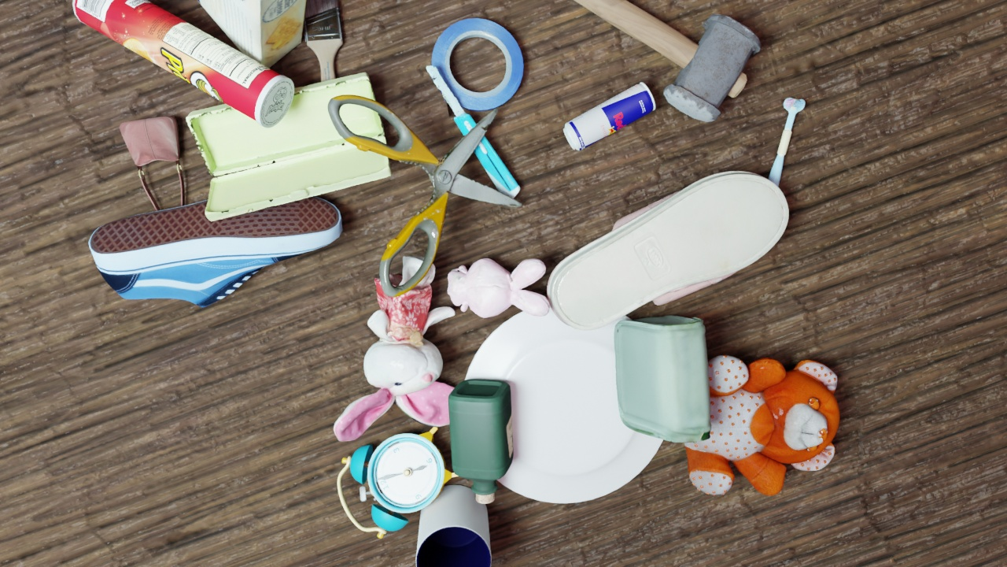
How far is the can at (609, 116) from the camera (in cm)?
75.5
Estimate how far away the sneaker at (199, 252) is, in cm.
75.0
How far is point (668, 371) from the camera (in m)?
0.729
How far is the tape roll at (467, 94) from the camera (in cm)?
74.6
